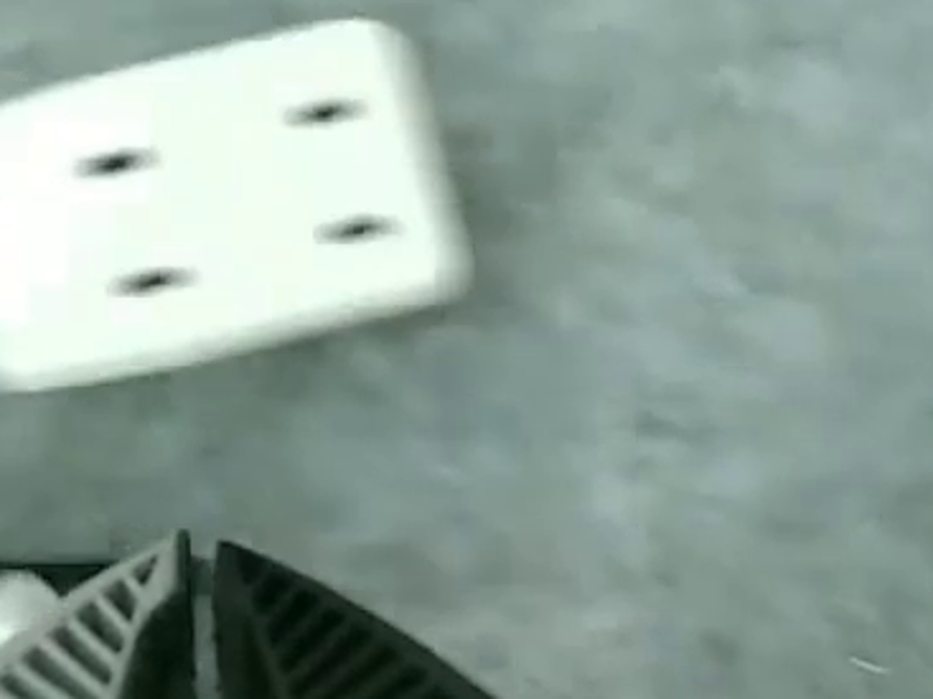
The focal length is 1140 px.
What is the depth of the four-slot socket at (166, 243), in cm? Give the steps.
Real span: about 3.1 cm
Endpoints: (124, 69), (196, 365)
Span in pixels = sqrt((196 - 124)^2 + (365 - 69)^2) = 305 px
Distance from the camera = focal length * real span / span in pixels = 1140 * 3.1 / 305 = 11.6 cm
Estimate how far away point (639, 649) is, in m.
0.148
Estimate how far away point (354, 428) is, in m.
0.140
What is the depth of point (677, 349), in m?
0.146
